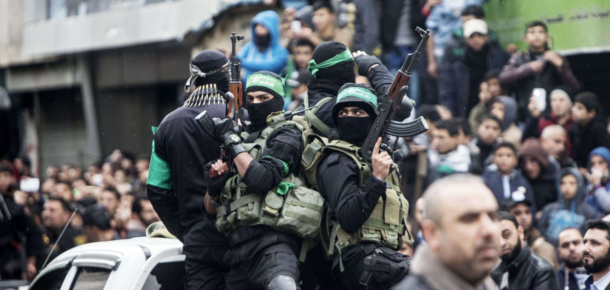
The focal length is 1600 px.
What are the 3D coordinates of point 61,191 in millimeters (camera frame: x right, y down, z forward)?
(-3760, 713, 24625)

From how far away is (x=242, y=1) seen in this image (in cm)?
2506

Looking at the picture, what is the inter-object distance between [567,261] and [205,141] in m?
3.54

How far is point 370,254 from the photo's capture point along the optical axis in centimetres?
870

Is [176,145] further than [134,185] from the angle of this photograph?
No

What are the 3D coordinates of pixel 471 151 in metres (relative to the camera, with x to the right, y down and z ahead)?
(1.66, 0.06, 15.89)

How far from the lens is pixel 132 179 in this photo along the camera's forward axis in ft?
84.9

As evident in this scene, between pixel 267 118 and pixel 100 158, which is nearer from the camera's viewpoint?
pixel 267 118

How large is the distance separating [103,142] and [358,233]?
30710mm

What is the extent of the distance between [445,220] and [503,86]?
1167 centimetres

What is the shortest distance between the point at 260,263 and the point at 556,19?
9004 mm

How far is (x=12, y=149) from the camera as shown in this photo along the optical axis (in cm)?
4166

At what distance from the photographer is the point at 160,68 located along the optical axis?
36.5 metres

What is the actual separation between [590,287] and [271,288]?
3.72m

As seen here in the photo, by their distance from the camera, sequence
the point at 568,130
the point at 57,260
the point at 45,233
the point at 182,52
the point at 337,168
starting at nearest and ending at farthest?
the point at 337,168 → the point at 57,260 → the point at 568,130 → the point at 45,233 → the point at 182,52

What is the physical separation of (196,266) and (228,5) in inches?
634

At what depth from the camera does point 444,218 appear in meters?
5.30

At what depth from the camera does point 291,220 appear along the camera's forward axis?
8.75 m

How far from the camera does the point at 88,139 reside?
41.6 metres

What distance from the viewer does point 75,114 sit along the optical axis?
4337 centimetres

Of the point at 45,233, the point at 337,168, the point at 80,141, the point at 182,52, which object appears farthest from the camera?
the point at 80,141

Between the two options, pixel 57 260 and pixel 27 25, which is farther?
pixel 27 25

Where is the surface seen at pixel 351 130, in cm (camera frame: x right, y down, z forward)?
(26, -8, 905)
